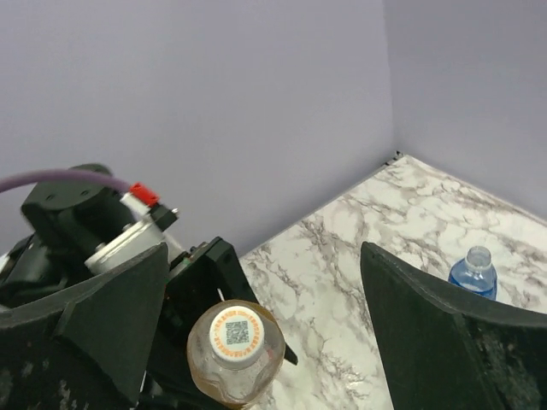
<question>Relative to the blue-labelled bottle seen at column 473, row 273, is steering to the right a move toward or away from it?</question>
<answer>toward</answer>
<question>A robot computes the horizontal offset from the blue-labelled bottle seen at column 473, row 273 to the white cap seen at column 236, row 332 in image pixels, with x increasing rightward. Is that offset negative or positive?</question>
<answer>negative</answer>
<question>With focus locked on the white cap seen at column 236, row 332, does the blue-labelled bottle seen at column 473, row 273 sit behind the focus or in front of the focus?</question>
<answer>behind the focus</answer>
